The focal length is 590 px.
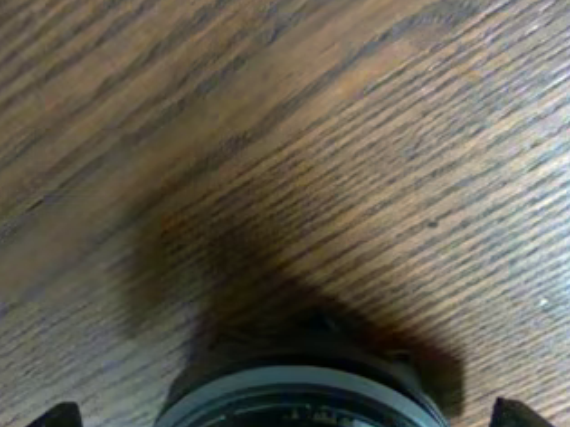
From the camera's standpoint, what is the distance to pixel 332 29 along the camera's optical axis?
8.9 centimetres

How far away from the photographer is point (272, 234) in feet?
0.326

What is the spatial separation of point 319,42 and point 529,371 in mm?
67

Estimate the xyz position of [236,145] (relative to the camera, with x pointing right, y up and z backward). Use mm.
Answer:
(-8, 11, -95)

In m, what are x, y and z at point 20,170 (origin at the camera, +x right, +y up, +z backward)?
(-0.045, 0.007, -0.099)

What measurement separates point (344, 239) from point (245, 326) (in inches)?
0.95

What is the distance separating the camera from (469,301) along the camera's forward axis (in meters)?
0.101

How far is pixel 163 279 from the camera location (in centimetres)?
10.3

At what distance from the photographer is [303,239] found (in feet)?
0.326

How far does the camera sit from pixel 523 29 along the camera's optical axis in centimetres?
8.7

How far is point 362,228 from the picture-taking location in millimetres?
98

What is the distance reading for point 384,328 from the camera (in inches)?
4.06

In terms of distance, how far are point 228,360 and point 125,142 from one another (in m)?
0.039

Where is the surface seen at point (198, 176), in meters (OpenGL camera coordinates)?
(-0.014, 0.006, -0.097)

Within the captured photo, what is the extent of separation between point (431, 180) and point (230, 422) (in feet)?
0.159

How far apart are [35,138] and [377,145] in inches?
2.22

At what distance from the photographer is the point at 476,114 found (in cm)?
9.2

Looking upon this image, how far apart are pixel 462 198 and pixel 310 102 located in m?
0.029
